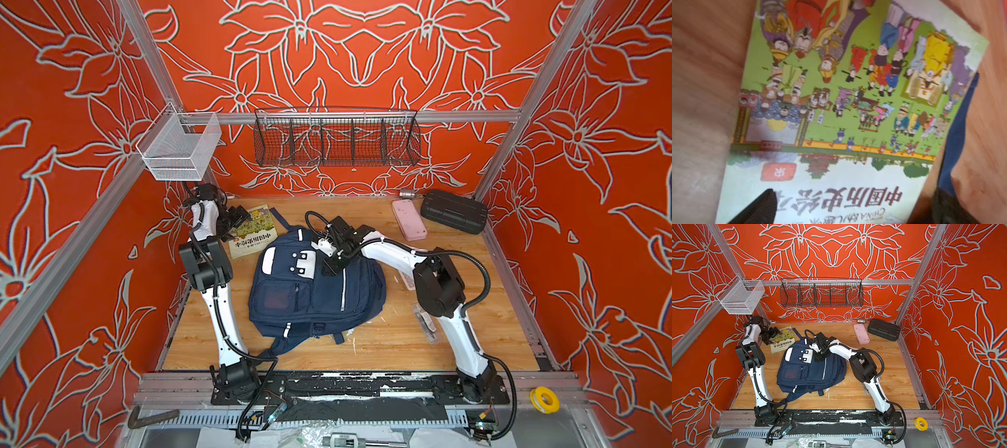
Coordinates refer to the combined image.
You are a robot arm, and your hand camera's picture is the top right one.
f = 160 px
Q: Which horizontal and vertical shift centers the end effector on the illustrated book at x=844, y=92?
A: left 0.5 cm and up 4.4 cm
Q: What depth would a depth sensor at the camera report for the illustrated book at x=844, y=92?
A: 11.7 cm
